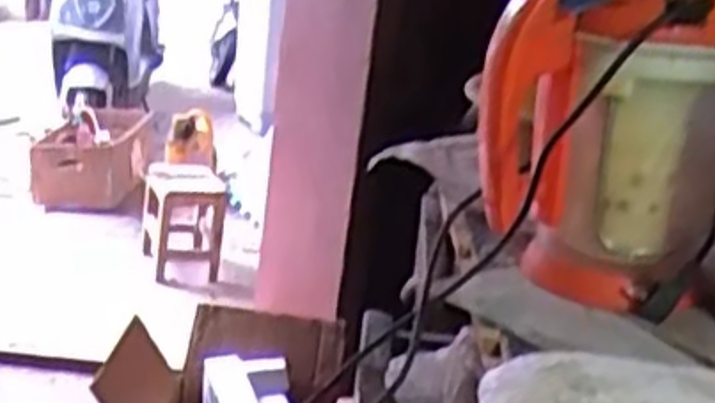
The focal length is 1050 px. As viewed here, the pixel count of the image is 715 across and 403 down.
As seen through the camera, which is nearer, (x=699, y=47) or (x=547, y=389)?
(x=547, y=389)

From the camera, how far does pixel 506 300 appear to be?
2.862 ft

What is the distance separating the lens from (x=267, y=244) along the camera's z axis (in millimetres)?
2599

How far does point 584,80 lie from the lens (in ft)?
2.690

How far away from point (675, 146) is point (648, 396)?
9.77 inches

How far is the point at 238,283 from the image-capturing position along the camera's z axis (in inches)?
107.37

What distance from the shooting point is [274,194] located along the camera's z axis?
8.192 ft

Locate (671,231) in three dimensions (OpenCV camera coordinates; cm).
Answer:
(26.6, 2.5, 89.4)

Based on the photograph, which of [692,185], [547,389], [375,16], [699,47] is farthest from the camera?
[375,16]

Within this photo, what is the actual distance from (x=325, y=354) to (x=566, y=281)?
0.692m

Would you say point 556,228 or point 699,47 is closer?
point 699,47

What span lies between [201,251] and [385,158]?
5.271ft

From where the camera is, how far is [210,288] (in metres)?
2.779

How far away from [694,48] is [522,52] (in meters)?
0.128

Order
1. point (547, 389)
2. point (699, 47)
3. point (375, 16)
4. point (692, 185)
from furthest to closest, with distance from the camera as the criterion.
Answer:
point (375, 16)
point (692, 185)
point (699, 47)
point (547, 389)

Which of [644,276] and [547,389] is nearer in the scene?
[547,389]

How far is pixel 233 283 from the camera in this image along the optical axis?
273.6 centimetres

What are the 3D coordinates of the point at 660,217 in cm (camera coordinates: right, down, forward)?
(25.2, 1.3, 87.6)

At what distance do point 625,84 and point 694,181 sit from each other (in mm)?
132

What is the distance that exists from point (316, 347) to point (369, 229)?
0.203m

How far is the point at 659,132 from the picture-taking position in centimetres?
83.7

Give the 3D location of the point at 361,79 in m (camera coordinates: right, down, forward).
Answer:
(0.006, -0.215, 1.834)

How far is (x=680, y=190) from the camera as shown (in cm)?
88.0
